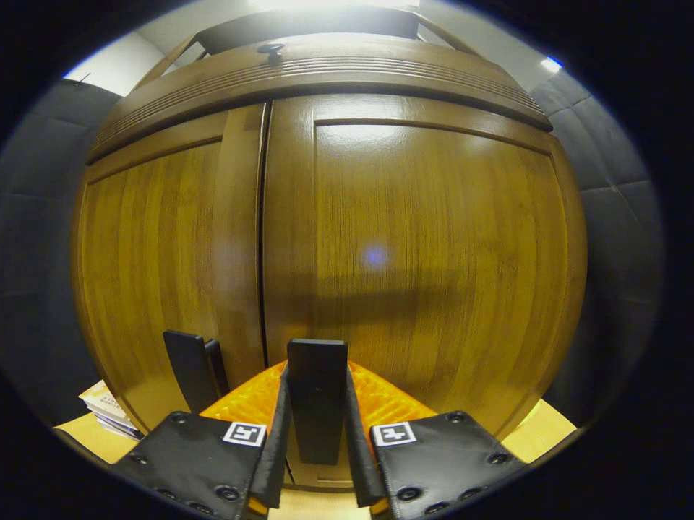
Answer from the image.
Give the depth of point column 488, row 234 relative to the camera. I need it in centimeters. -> 13.5 cm.
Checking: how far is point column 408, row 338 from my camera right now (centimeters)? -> 13.7 cm.
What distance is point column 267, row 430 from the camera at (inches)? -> 2.3 in.
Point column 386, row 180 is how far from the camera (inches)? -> 5.3 in.
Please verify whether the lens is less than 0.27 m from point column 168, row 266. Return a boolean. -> True
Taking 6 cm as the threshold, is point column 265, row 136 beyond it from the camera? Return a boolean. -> True
